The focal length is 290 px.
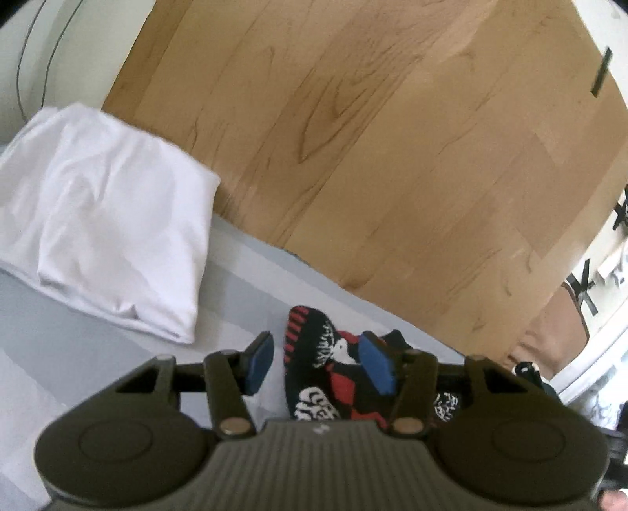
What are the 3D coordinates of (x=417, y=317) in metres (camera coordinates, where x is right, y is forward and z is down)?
(0.156, 0.444, 0.071)

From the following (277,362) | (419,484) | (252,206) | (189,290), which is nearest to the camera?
(419,484)

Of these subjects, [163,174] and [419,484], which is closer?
[419,484]

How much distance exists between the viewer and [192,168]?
268 millimetres

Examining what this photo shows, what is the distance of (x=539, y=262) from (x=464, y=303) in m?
0.16

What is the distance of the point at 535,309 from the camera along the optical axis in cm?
44.1

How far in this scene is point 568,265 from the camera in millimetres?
397

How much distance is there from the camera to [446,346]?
0.47m

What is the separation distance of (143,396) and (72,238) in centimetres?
16.0

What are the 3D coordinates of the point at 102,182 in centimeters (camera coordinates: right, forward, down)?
(-18.5, 18.9, -7.6)

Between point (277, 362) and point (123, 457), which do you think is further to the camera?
point (277, 362)

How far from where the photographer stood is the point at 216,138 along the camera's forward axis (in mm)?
311

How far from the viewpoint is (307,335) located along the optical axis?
0.749ft

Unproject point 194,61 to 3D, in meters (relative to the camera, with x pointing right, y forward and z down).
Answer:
(-0.148, 0.254, -0.249)

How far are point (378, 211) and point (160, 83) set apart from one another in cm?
32.7

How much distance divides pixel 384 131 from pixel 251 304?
0.795ft

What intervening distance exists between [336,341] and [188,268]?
0.13 metres

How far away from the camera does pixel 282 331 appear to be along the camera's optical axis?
9.93 inches

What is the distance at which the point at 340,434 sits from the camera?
0.189ft

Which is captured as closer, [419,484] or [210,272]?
[419,484]

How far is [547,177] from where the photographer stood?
1.046ft

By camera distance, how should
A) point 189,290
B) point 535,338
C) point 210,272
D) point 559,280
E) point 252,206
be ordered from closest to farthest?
1. point 189,290
2. point 210,272
3. point 252,206
4. point 559,280
5. point 535,338

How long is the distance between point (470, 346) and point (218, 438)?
1.724 ft
